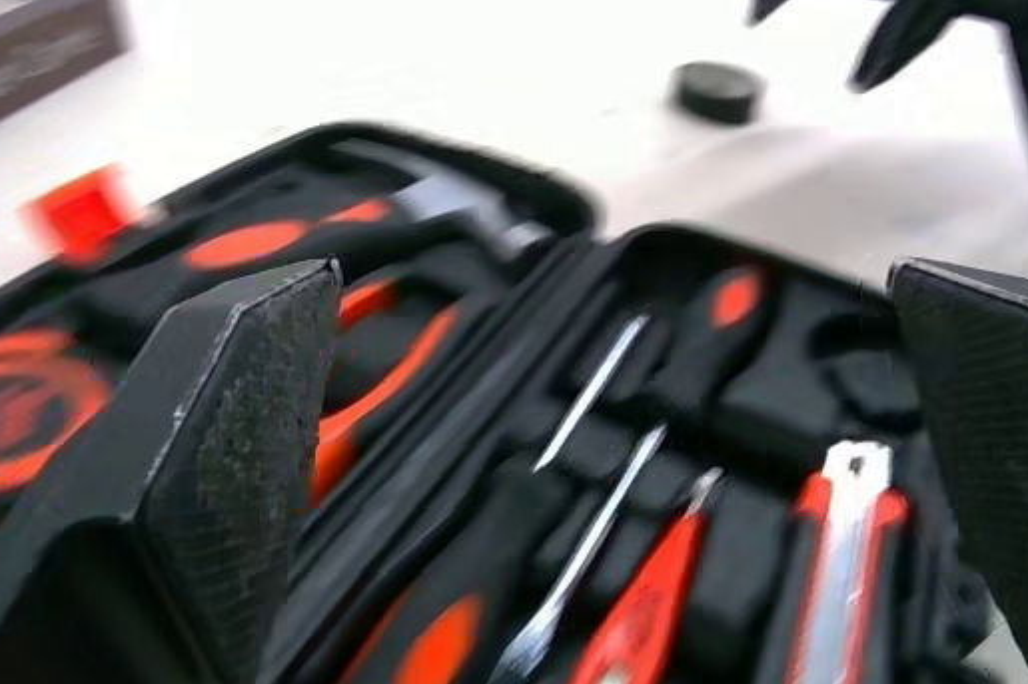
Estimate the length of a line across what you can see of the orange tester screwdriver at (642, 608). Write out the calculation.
Physical size ~ 1.5 cm
Opposite edges: (620, 598), (678, 625)
Apparent size = sqrt((678 - 620)**2 + (625 - 598)**2) = 64 px
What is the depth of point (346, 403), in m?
0.213
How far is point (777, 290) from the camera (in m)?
0.275
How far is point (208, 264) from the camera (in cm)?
24.1
